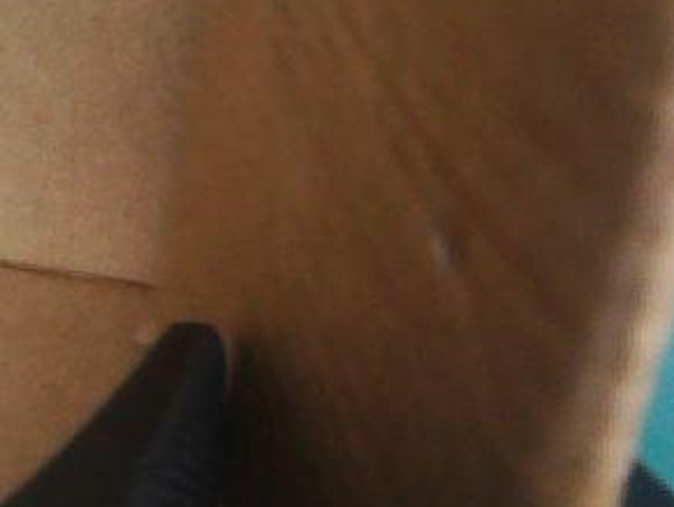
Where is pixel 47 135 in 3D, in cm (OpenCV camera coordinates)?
(-4.5, -1.8, 17.8)

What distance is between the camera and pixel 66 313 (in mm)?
186

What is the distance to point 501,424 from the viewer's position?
8.7 cm

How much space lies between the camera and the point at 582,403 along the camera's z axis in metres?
0.084

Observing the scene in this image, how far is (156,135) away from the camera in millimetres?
177

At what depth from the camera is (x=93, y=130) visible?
17.8 cm

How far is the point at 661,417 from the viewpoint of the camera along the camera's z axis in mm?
198

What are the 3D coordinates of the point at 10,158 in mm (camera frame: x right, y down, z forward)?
(-52, -15, 180)

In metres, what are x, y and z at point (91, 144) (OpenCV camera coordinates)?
(-0.039, -0.017, 0.179)

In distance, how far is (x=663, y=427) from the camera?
0.198m

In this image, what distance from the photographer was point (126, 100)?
17.6cm

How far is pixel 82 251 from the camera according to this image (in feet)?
0.608

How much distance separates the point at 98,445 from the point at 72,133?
3.66 inches
